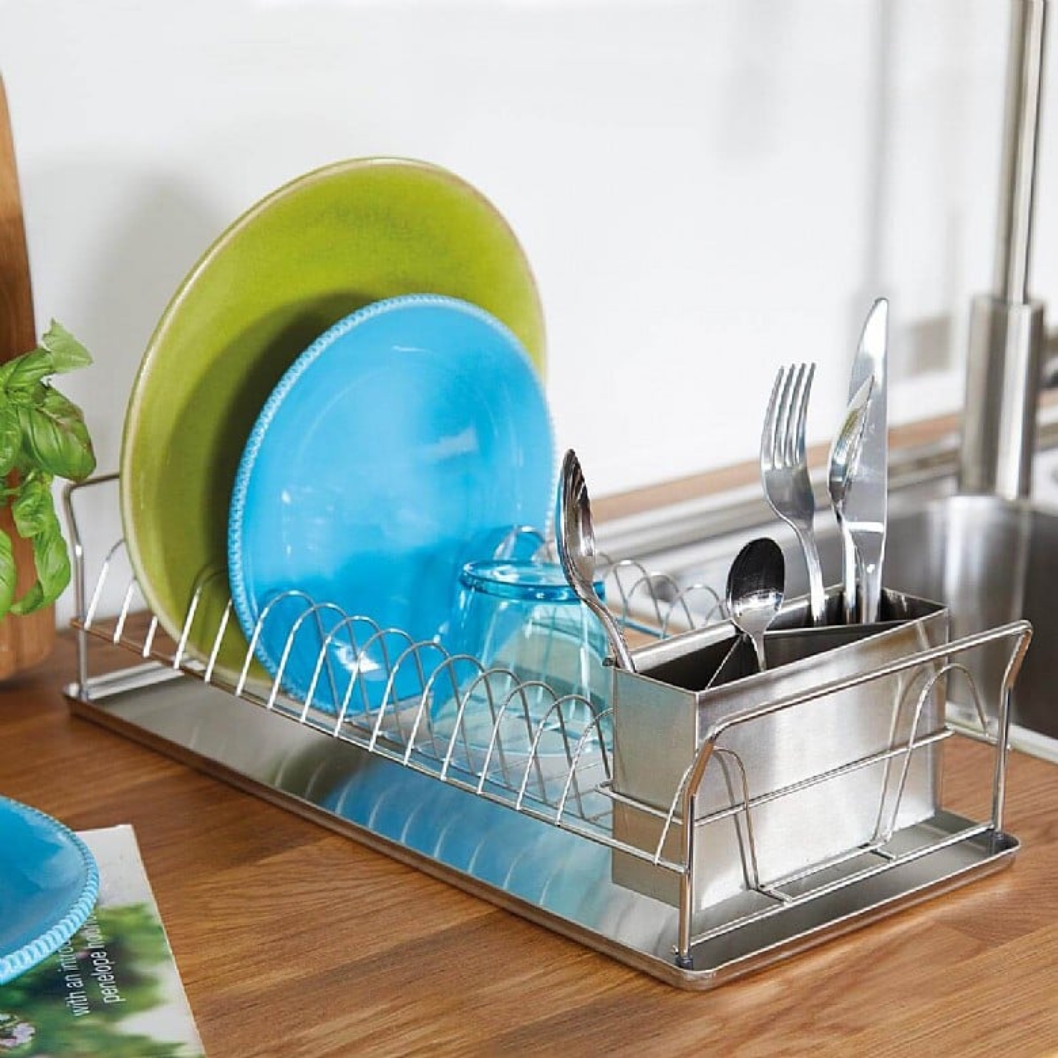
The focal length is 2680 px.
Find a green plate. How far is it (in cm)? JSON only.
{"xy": [259, 342], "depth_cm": 123.3}
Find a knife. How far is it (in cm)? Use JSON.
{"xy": [870, 465], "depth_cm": 113.1}
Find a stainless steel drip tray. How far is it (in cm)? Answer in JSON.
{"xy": [524, 841], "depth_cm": 111.6}
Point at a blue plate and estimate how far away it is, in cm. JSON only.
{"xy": [383, 494], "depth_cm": 126.8}
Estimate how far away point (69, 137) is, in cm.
130.9
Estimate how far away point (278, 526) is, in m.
1.220
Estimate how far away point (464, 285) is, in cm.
131.0
